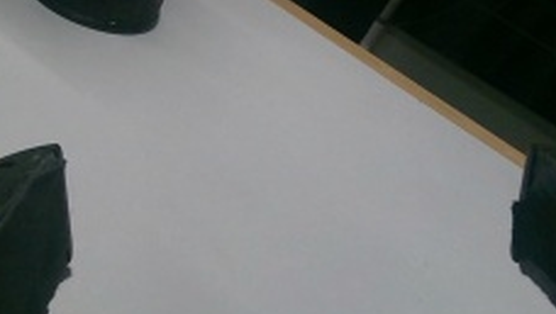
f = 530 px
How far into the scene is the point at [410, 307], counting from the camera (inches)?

9.5 in, roughly.

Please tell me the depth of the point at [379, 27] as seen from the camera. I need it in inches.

The depth is 66.3 in.

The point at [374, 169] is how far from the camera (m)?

Depth: 0.322 m.

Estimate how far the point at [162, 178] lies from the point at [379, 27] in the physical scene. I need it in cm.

Around 156.0 cm.

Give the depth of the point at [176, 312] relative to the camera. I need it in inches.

The point at [176, 312] sits about 7.1 in away.

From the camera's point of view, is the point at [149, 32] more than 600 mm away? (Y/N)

N

